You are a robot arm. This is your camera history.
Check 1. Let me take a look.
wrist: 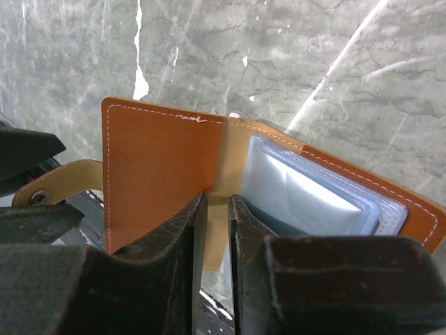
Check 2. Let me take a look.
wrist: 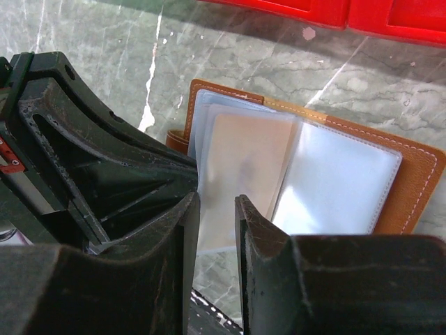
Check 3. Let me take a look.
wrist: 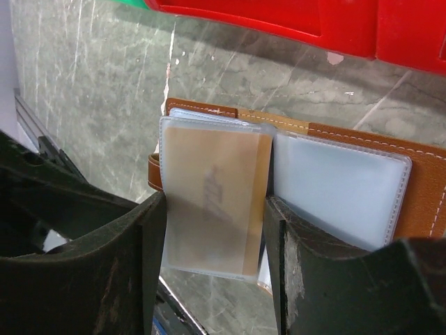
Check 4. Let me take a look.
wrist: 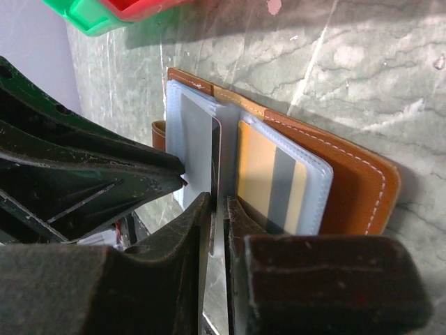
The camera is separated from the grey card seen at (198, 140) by 6.2 inches.
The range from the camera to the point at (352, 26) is 3.3 inches.
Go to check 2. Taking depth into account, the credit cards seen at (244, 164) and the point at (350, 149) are 2.2 inches apart.
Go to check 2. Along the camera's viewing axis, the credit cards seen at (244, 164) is 6.1 inches out.
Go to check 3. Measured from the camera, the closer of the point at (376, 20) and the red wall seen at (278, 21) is the point at (376, 20).
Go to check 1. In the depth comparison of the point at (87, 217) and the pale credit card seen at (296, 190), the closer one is the pale credit card seen at (296, 190).
